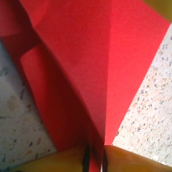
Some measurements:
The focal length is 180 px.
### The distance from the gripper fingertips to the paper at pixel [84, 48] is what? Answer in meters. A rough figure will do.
The paper at pixel [84, 48] is located 0.06 meters from the end effector's fingertips.

